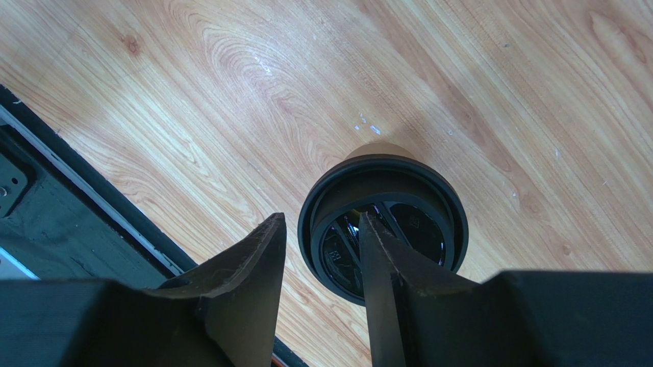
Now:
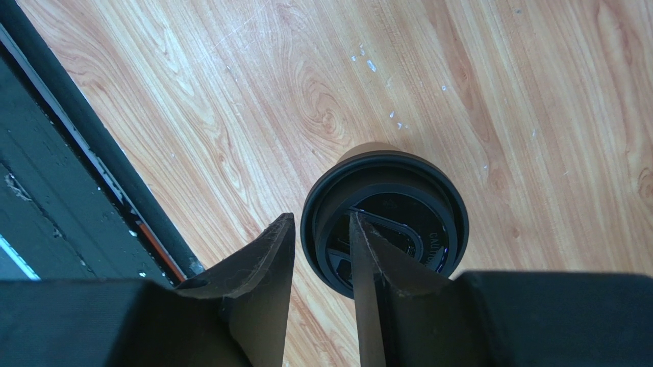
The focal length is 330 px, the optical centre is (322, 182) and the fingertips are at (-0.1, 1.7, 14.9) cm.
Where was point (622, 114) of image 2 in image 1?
[651, 113]
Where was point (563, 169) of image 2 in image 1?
[600, 179]
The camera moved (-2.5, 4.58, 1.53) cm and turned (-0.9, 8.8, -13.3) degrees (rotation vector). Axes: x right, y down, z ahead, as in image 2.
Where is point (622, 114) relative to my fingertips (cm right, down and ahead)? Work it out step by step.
In image 1: (651, 113)
Lens distortion: small
With the camera's turn undone = (651, 113) rotated by (0.9, -8.8, 13.3) degrees = (570, 179)
Parallax in y = 179 - 114 = 65 px
Pixels from centre = 179 - 182 = -3 px
Depth = (focal length * move down - pixels from centre * move ahead) / parallax = (330 * 4.58 - (-3) * 1.53) / 65 = (1511.4 - (-4.59)) / 65 = 1515.99 / 65 = 23.3 cm
Right of the camera ~ 21.4 cm
Down from the camera ~ -4.8 cm
Offset = (right, down, depth) - fingertips = (21.4, -4.8, 23.3) - (-0.1, 1.7, 14.9) = (21.5, -6.5, 8.4) cm
Between the fingers? no
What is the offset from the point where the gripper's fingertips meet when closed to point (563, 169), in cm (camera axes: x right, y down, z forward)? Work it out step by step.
In image 1: (600, 179)
Lens distortion: small
With the camera's turn undone = (600, 179) rotated by (0.9, -8.8, 13.3) degrees = (518, 226)
Parallax in y = 226 - 169 = 57 px
Pixels from centre = 226 - 182 = 44 px
Depth = (focal length * move down - pixels from centre * move ahead) / parallax = (330 * 4.58 - 44 * 1.53) / 57 = (1511.4 - 67.32) / 57 = 1444.08 / 57 = 25.3 cm
Right of the camera ~ 18.7 cm
Down from the camera ~ -1.0 cm
Offset = (right, down, depth) - fingertips = (18.7, -1.0, 25.3) - (-0.1, 1.7, 14.9) = (18.8, -2.7, 10.4) cm
Between the fingers? no
